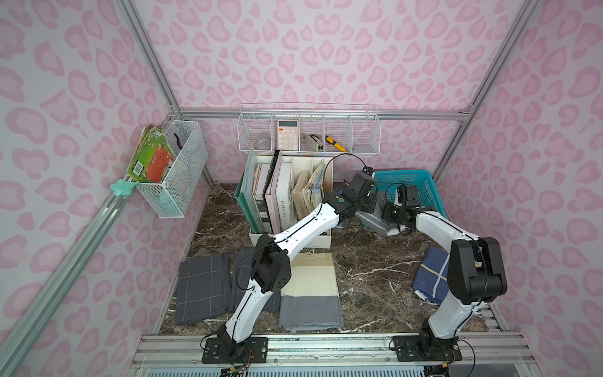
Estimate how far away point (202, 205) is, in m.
1.20
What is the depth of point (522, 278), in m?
0.78
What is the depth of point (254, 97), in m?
0.94
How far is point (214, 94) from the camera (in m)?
0.93
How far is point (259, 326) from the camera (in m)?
0.80
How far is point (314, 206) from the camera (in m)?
0.90
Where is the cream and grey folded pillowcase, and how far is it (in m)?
(312, 303), 0.830 m
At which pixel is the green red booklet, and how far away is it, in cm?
(154, 156), 74.8 cm
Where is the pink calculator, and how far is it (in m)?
(288, 138), 0.966 m
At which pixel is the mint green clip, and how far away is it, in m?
(120, 189), 0.632 m
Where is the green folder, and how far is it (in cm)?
(243, 196), 77.2 cm
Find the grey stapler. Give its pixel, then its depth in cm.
(312, 139), 100.9 cm
